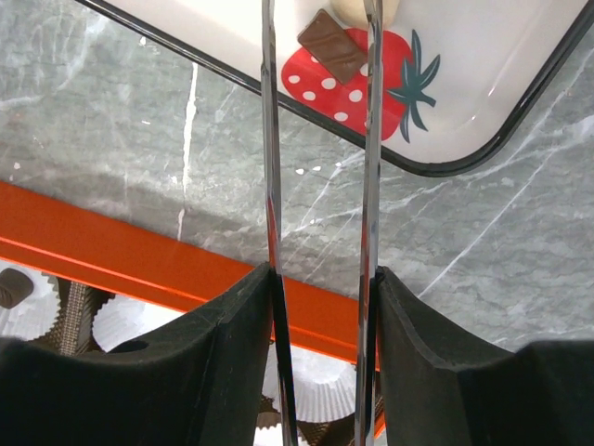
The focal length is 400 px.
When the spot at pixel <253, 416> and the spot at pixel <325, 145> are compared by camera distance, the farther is the spot at pixel <325, 145>.
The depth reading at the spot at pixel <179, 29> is 209 millimeters.
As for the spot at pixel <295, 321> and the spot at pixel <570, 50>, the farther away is the spot at pixel <295, 321>.
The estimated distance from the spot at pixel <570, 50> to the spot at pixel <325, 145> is 140 millimeters.
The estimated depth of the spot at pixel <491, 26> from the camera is 203 millimeters.
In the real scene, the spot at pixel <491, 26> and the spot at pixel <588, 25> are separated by 47 millimeters, point to point.
